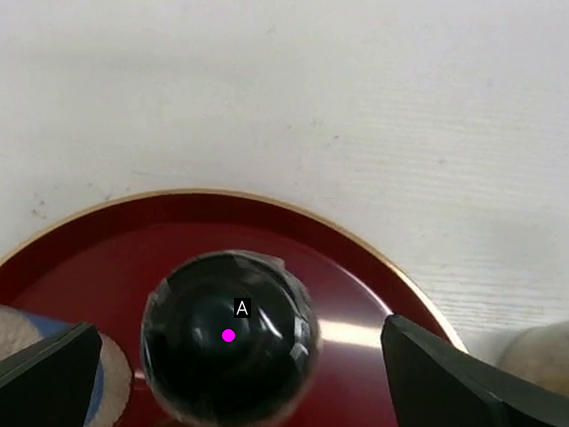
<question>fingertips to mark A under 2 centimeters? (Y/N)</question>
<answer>Y</answer>
